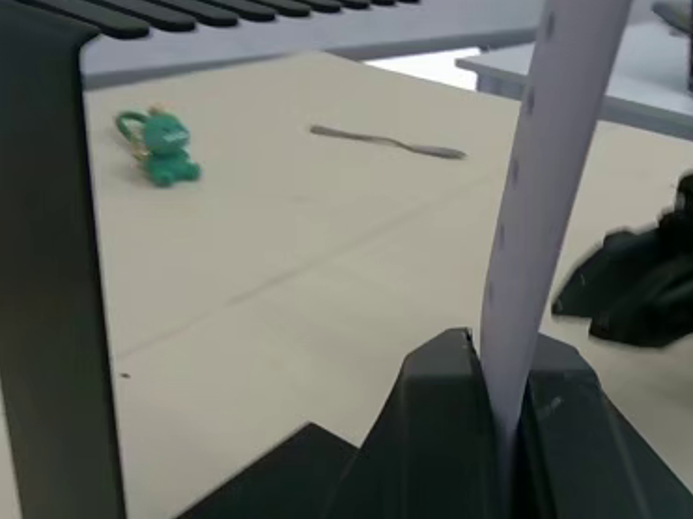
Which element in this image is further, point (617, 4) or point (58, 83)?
point (58, 83)

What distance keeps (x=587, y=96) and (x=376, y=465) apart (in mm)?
38

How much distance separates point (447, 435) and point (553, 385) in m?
0.013

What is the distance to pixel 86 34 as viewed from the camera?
130mm

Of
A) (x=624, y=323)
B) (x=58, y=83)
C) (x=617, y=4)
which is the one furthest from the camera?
(x=624, y=323)

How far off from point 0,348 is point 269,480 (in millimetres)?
120

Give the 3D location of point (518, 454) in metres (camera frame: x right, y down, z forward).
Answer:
(0.017, 0.019, 0.069)

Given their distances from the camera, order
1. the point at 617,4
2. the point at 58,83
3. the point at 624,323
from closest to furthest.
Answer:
the point at 617,4
the point at 58,83
the point at 624,323

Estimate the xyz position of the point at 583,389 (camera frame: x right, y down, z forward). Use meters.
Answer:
(0.024, 0.013, 0.071)

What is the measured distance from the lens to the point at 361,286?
0.418m

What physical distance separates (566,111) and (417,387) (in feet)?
0.101

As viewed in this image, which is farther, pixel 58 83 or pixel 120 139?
pixel 120 139

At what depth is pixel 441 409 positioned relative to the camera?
0.070m

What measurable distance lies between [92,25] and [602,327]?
0.639 feet

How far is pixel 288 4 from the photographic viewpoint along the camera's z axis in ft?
0.457

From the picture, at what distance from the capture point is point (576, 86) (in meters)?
0.060

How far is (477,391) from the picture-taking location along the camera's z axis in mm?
72

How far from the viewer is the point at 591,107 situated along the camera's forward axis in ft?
0.198

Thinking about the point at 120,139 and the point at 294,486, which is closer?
the point at 294,486

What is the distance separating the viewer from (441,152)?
0.634m

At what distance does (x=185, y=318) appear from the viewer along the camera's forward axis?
1.262 feet

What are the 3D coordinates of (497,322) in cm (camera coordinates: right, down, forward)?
(1.4, 0.6, 6.9)

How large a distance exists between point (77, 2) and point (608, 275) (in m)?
0.207
